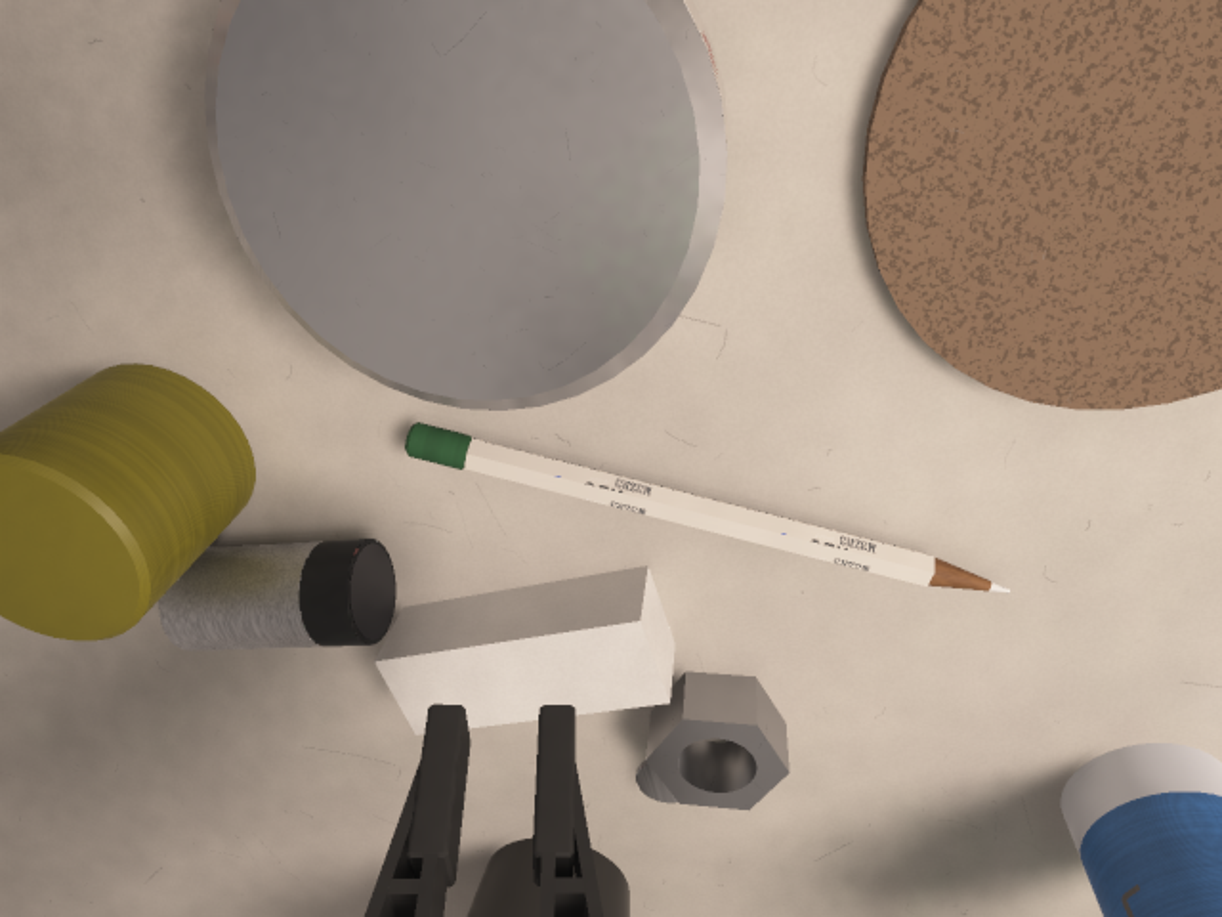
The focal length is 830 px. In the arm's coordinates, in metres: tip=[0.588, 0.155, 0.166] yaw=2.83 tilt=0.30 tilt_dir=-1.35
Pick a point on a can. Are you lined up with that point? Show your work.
Can: at (472, 182)
Spot straight below the gripper: (577, 483)
Error right in the picture ~ -0.013 m
Error up in the picture ~ 0.070 m
Picture right, in the arm's axes = (cos(yaw), sin(yaw)) = (cos(2.83), sin(2.83)) = (-0.952, 0.307)
Picture up, in the arm's axes = (-sin(yaw), cos(yaw)) = (-0.307, -0.952)
Move = error right * picture right + error up * picture up = -0.013 * (-0.952, 0.307) + 0.070 * (-0.307, -0.952) = (-0.009, -0.071) m
New position = tip + move = (0.588, 0.155) + (-0.009, -0.071) = (0.579, 0.084) m
Distance to move = sqrt((-0.009)**2 + (-0.071)**2) = 0.072 m
Lined up (within 0.02 m)? 0.072 >= 0.02, so no
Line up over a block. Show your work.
Block: at (533, 650)
Spot straight below the gripper: (577, 483)
Error right in the picture ~ -0.007 m
Error up in the picture ~ -0.040 m
Picture right, in the arm's axes = (cos(yaw), sin(yaw)) = (cos(2.83), sin(2.83)) = (-0.952, 0.307)
Picture up, in the arm's axes = (-sin(yaw), cos(yaw)) = (-0.307, -0.952)
Move = error right * picture right + error up * picture up = -0.007 * (-0.952, 0.307) + (-0.040) * (-0.307, -0.952) = (0.019, 0.036) m
New position = tip + move = (0.588, 0.155) + (0.019, 0.036) = (0.607, 0.191) m
Distance to move = sqrt(0.019**2 + 0.036**2) = 0.041 m
Lined up before moving (within 0.02 m)? 0.041 >= 0.02, so no
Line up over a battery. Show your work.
Battery: at (283, 597)
Spot straight below the gripper: (577, 483)
Error right in the picture ~ -0.066 m
Error up in the picture ~ -0.030 m
Picture right, in the arm's axes = (cos(yaw), sin(yaw)) = (cos(2.83), sin(2.83)) = (-0.952, 0.307)
Picture up, in the arm's axes = (-sin(yaw), cos(yaw)) = (-0.307, -0.952)
Move = error right * picture right + error up * picture up = -0.066 * (-0.952, 0.307) + (-0.030) * (-0.307, -0.952) = (0.072, 0.008) m
New position = tip + move = (0.588, 0.155) + (0.072, 0.008) = (0.660, 0.163) m
Distance to move = sqrt(0.072**2 + 0.008**2) = 0.072 m
Lined up before moving (within 0.02 m)? 0.072 >= 0.02, so no
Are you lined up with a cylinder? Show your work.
Cylinder: at (113, 499)
Spot straight below the gripper: (577, 483)
Error right in the picture ~ -0.085 m
Error up in the picture ~ 0.007 m
Picture right, in the arm's axes = (cos(yaw), sin(yaw)) = (cos(2.83), sin(2.83)) = (-0.952, 0.307)
Picture up, in the arm's axes = (-sin(yaw), cos(yaw)) = (-0.307, -0.952)
Move = error right * picture right + error up * picture up = -0.085 * (-0.952, 0.307) + 0.007 * (-0.307, -0.952) = (0.079, -0.033) m
New position = tip + move = (0.588, 0.155) + (0.079, -0.033) = (0.667, 0.122) m
Distance to move = sqrt(0.079**2 + (-0.033)**2) = 0.086 m
Lined up (within 0.02 m)? 0.086 >= 0.02, so no
